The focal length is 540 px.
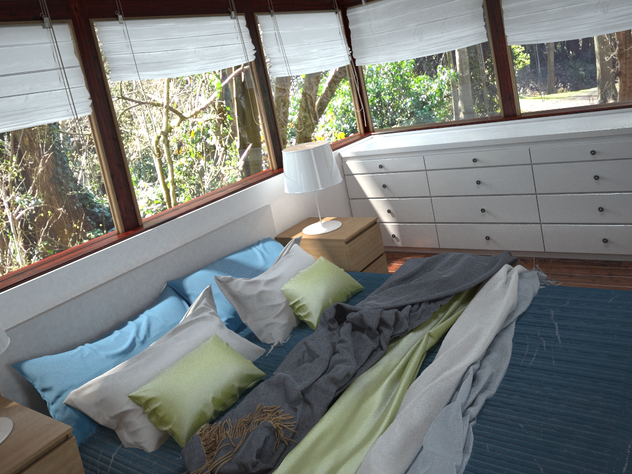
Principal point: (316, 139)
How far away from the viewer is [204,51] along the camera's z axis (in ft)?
11.7

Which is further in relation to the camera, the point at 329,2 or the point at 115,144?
the point at 329,2

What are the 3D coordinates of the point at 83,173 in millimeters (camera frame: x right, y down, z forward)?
(-1223, 181, 2834)

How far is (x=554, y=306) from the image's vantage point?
250cm

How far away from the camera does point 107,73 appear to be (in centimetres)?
302

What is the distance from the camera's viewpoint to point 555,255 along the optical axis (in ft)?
12.2

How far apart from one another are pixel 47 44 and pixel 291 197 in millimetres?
1952

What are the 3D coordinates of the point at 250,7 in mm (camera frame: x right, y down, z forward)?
(-490, -980, 4013)

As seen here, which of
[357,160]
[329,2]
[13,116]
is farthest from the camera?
[329,2]

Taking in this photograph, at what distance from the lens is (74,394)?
2188mm

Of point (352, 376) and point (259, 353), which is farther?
point (259, 353)

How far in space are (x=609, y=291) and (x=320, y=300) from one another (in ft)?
4.57

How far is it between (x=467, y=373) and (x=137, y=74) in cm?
232

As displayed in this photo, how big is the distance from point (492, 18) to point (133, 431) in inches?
146

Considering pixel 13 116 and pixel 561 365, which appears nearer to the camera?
pixel 561 365

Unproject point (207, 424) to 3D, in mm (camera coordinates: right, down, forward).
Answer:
(-420, 1105, 2088)

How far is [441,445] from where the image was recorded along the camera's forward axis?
170 centimetres

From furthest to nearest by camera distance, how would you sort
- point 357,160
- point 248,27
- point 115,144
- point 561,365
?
point 357,160, point 248,27, point 115,144, point 561,365

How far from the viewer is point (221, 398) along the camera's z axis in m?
2.16

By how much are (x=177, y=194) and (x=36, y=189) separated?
34.1 inches

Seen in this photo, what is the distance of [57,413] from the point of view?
2209 mm

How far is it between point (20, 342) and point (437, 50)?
3.57m

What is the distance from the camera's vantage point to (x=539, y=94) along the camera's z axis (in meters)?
4.21
